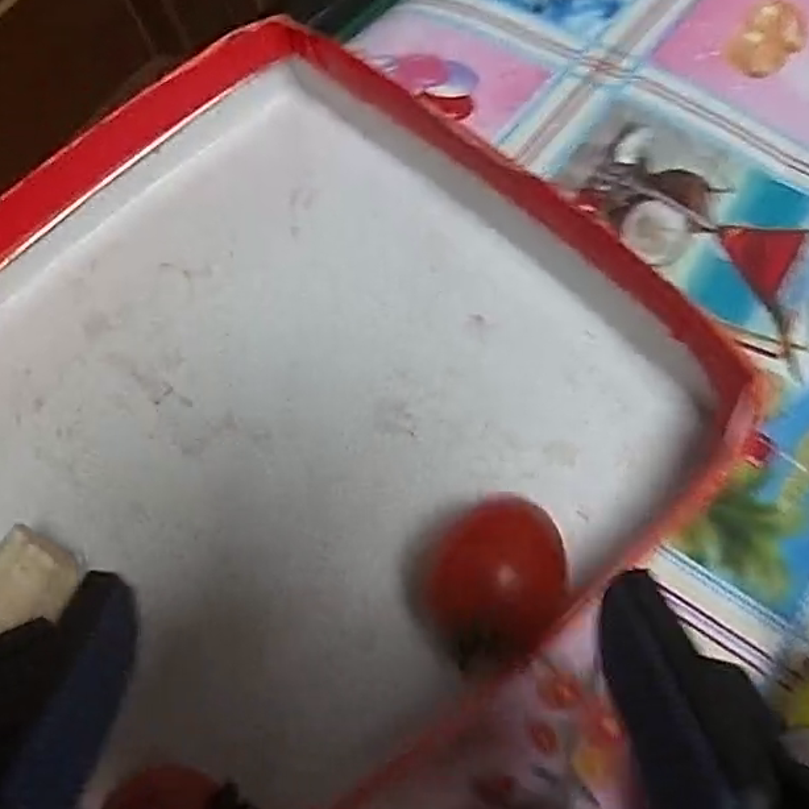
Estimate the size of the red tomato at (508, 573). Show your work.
Actual span ≈ 3.2 cm
Edge pixels: (437, 629), (559, 534)
Apparent span = √((559 - 437)² + (629 - 534)²) = 155 px
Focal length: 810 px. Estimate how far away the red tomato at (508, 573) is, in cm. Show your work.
Depth = focal length × actual span / apparent span = 810 × 3.2 / 155 = 16.7 cm
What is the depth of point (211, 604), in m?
0.192
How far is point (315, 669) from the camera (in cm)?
18.0
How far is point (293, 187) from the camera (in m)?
0.251
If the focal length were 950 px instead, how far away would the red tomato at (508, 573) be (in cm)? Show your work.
Depth = focal length × actual span / apparent span = 950 × 3.2 / 155 = 19.6 cm
